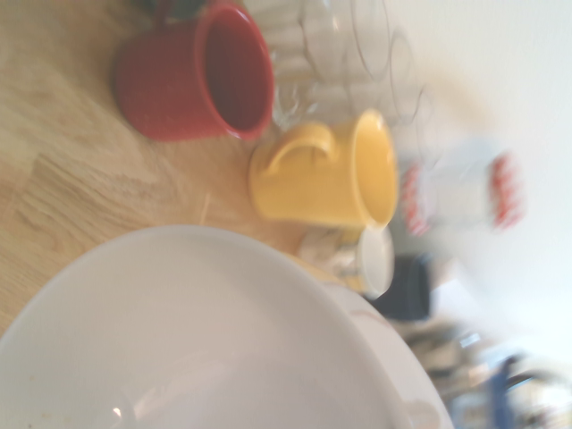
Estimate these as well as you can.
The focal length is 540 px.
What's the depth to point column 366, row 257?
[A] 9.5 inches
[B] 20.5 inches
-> [B]
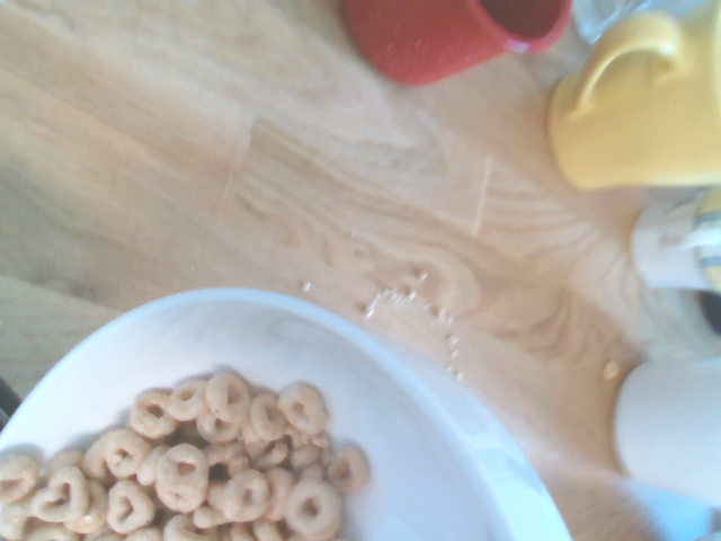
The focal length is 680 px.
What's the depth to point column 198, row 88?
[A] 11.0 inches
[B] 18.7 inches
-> [A]
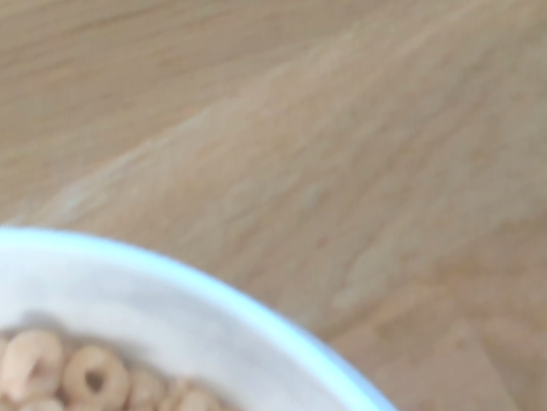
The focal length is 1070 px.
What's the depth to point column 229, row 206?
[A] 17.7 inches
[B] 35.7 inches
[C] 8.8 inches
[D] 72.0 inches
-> [C]
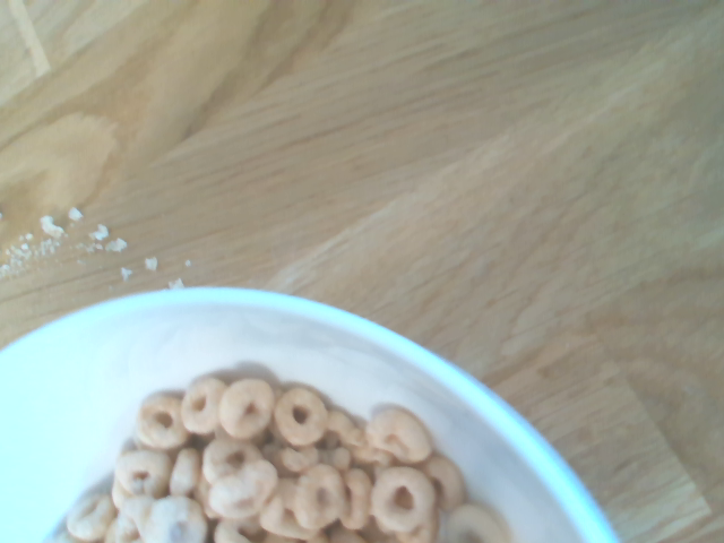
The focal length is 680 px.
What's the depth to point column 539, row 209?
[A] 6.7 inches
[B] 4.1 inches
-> [A]
